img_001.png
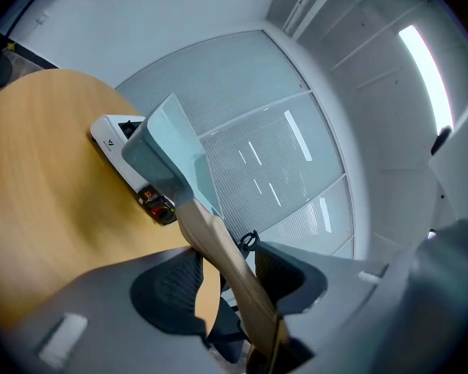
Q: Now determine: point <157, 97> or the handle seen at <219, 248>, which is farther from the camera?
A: point <157, 97>
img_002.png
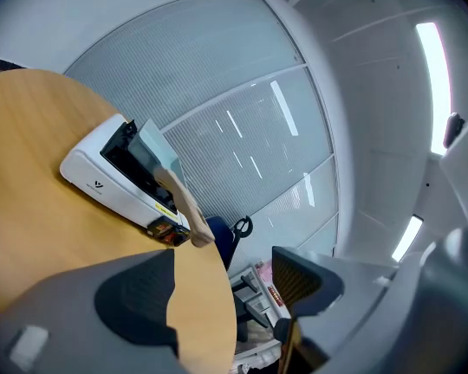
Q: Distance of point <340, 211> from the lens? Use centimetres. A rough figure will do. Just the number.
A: 180
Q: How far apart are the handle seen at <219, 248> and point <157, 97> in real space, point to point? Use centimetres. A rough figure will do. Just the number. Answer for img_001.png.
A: 140
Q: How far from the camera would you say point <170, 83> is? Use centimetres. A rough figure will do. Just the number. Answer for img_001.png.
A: 89
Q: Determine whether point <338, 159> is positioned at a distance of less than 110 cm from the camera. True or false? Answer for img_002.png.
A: false
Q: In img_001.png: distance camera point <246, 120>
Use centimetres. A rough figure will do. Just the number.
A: 103
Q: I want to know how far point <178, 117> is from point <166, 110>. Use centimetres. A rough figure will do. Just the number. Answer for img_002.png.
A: 10
